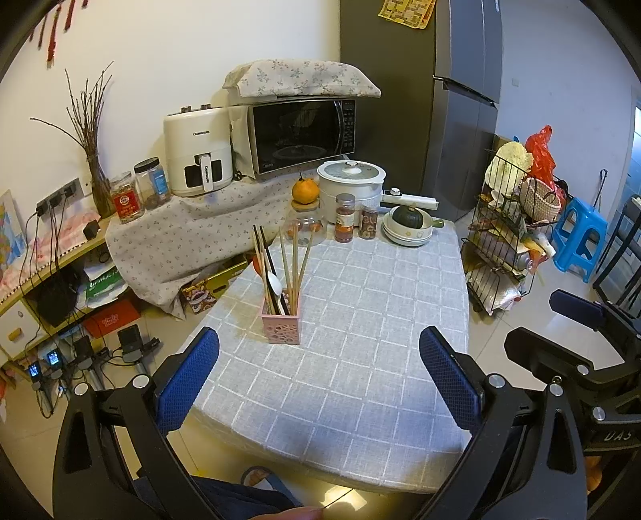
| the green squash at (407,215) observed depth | 72.7 cm |
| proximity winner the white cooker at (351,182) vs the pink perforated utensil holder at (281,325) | the pink perforated utensil holder |
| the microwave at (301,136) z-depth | 79.5 cm |
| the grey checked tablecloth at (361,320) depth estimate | 55.2 cm |
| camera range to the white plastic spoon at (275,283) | 45.8 cm |
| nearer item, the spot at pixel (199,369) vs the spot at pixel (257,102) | the spot at pixel (199,369) |
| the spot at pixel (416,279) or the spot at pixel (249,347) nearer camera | the spot at pixel (249,347) |
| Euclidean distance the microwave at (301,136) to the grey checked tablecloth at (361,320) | 65.0 cm |
